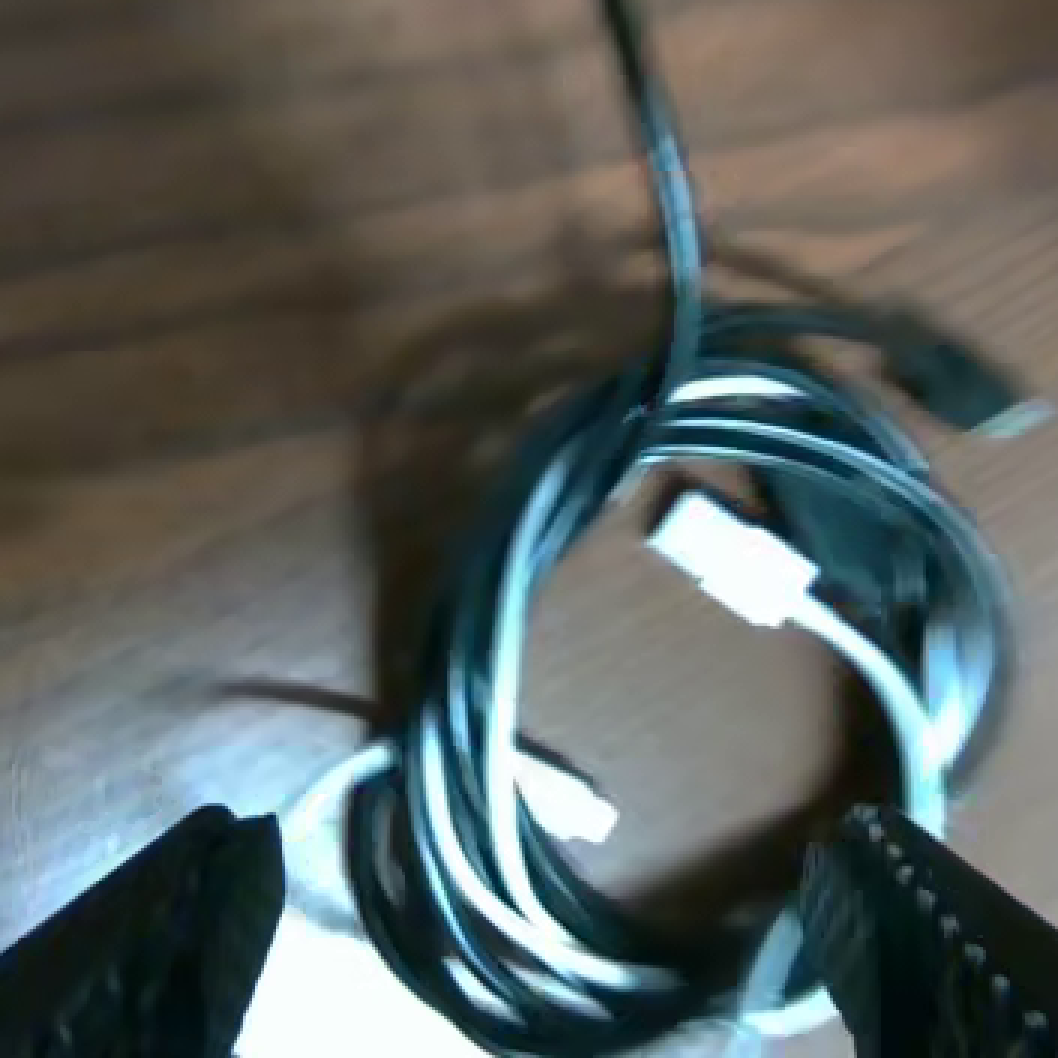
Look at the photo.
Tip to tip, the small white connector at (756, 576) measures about one inch.
